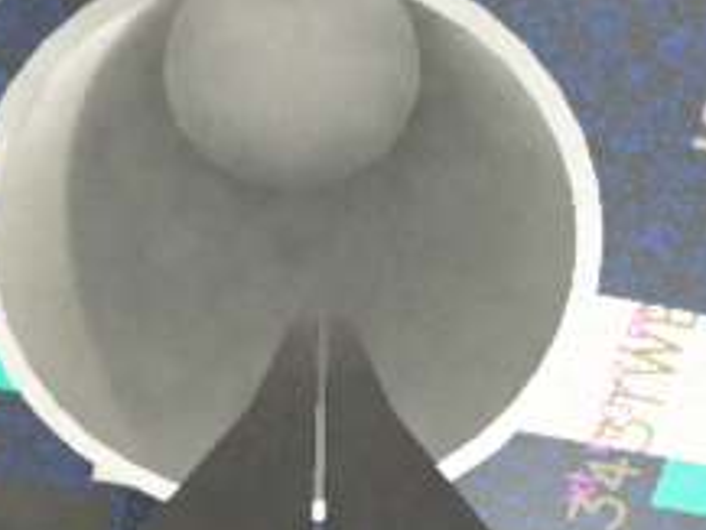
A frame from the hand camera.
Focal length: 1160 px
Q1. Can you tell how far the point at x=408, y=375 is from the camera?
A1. about 17.7 cm

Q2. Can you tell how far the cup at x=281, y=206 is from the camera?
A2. about 22.6 cm

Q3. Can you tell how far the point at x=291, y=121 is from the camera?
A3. about 22.6 cm

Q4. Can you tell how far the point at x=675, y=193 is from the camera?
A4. about 24.0 cm

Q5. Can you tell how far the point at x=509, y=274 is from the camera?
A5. about 16.9 cm

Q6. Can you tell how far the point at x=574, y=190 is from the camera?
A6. about 14.3 cm

